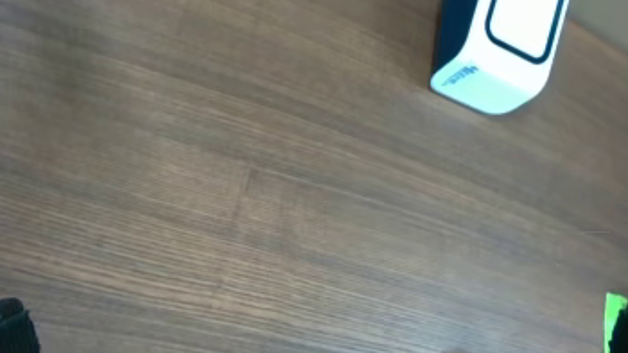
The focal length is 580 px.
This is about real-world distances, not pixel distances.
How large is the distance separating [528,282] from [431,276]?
104mm

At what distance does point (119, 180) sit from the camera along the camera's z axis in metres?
0.35

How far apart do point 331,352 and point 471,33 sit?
10.08 inches

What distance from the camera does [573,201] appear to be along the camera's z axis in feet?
1.79

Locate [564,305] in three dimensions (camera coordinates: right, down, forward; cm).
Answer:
(21.8, 11.1, 51.1)

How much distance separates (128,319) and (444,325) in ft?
0.76

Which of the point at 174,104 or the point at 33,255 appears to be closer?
the point at 33,255

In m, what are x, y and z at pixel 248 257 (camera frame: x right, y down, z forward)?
(-0.042, 0.051, 0.383)

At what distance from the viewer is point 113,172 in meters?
0.35

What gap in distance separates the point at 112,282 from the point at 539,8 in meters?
0.38

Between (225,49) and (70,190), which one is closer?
(70,190)

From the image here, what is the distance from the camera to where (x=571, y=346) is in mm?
504

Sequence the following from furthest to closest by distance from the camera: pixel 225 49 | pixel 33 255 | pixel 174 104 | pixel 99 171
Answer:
1. pixel 225 49
2. pixel 174 104
3. pixel 99 171
4. pixel 33 255

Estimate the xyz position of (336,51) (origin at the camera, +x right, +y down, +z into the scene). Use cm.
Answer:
(1.8, -9.9, 45.2)

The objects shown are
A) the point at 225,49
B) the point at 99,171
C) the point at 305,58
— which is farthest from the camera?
the point at 305,58

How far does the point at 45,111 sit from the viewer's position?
0.34 m

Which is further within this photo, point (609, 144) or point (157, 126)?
point (609, 144)

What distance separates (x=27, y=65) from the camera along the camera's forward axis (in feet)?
1.12

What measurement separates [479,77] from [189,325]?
28.6 centimetres

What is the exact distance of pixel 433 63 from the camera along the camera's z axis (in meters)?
0.50

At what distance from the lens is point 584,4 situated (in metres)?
0.59

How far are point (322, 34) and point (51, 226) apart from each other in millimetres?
238

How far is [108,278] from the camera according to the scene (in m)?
0.34
